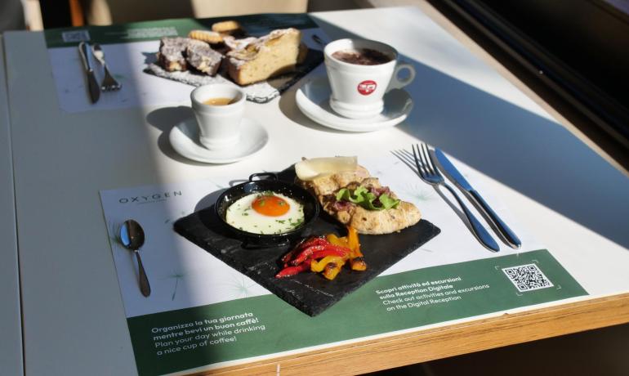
**Question:** closer to camera: the black frying pan or the spot at pixel column 363, row 122? Tell me briefly.
**Answer:** The black frying pan.

**Question:** Report the depth value at the cappuccino saucer near column 332, row 119. Tell me briefly.
**Answer:** Around 129.7 centimeters.

**Question:** How far away from the viewer does the metal fork near column 439, row 181 sit? Tell me briefly.
**Answer:** Its depth is about 119.3 centimeters.

**Question:** does the metal knife near column 478, row 202 sit further than 200 centimeters away from the lens
(yes/no)
**Answer:** No.

**Question:** In this picture, how far from the camera is the spot at pixel column 385, row 199? Tell me briefly.
**Answer:** It's roughly 109.7 centimeters from the lens.

